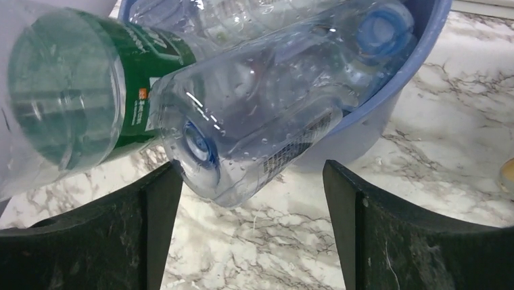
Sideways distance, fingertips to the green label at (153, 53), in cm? left 4.3cm
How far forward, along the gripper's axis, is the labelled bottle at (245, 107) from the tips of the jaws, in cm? approximately 1.4cm
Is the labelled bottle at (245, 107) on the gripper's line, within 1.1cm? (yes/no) no
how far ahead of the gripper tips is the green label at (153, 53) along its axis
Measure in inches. approximately 1.2in
